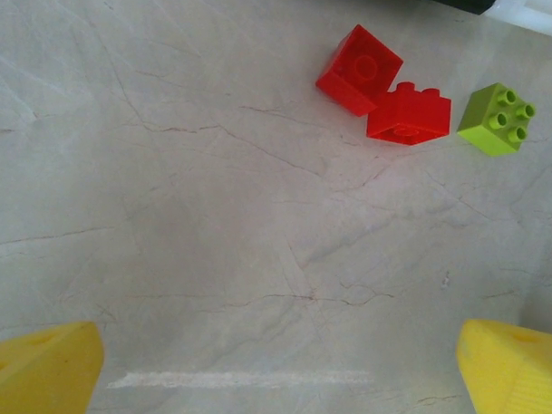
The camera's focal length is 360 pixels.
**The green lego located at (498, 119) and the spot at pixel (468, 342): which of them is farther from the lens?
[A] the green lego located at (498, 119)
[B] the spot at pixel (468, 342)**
A

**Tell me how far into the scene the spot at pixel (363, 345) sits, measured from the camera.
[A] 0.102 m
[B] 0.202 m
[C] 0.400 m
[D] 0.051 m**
B

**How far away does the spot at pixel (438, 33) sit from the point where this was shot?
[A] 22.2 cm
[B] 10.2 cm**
A

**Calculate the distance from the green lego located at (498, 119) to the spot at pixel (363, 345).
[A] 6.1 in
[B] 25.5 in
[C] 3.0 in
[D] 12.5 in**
A

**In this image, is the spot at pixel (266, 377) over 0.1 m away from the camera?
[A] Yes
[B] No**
A

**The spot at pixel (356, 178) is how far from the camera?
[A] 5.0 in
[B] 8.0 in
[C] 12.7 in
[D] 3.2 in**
B

